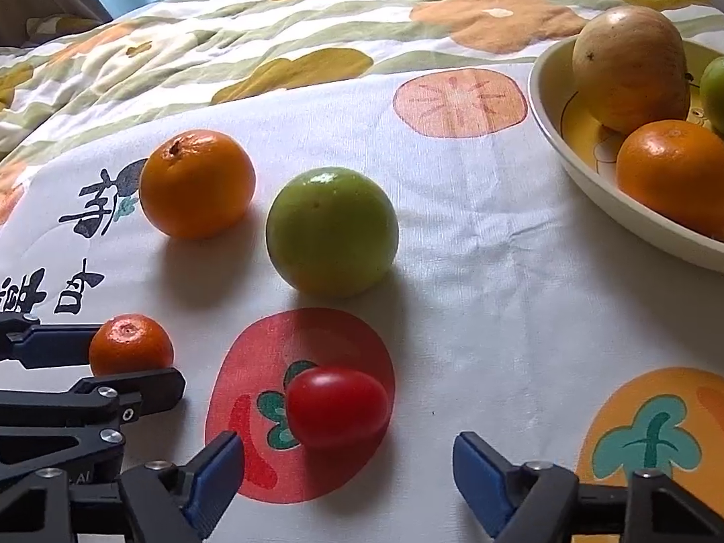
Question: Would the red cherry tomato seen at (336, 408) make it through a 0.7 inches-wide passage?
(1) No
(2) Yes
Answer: 1

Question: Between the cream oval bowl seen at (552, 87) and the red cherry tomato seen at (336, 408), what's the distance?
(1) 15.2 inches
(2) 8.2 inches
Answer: 2

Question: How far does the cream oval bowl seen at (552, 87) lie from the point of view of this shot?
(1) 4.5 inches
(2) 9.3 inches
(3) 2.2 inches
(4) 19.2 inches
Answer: 2

